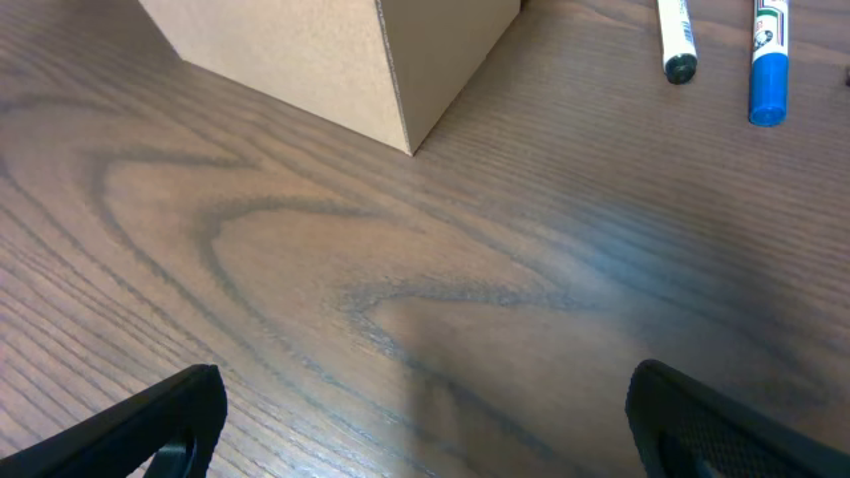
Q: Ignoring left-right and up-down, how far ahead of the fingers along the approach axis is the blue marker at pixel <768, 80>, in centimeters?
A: approx. 16.0 centimeters
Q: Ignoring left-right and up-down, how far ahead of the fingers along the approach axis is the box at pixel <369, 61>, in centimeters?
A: approx. 13.5 centimeters
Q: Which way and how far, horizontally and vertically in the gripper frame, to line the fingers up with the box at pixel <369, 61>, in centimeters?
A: left by 2.4 centimeters / up by 6.3 centimeters
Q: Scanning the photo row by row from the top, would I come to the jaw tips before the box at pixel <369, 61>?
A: no
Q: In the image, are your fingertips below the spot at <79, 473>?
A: no
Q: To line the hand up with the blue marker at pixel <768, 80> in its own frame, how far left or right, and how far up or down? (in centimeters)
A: right by 17.6 centimeters / up by 5.4 centimeters
